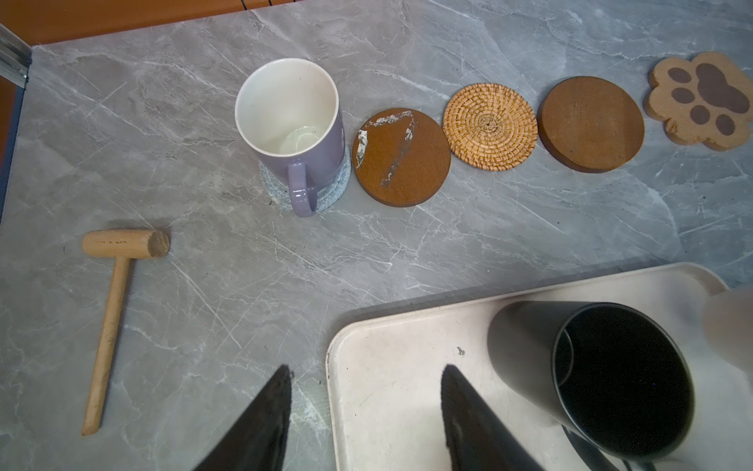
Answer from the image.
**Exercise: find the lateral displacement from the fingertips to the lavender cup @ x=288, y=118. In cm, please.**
left: 8.4 cm

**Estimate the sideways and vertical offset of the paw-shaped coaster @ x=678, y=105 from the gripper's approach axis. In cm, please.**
right: 35.2 cm, then up: 7.2 cm

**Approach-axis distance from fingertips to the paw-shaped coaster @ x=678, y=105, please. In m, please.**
around 0.264 m

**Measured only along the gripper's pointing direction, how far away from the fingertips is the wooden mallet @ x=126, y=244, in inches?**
around 6.6 in

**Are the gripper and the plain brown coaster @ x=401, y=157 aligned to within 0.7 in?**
no

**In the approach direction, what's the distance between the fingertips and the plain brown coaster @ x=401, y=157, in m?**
around 0.231 m

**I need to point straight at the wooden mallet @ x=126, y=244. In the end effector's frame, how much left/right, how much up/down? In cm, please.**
left: 24.1 cm, then down: 4.2 cm

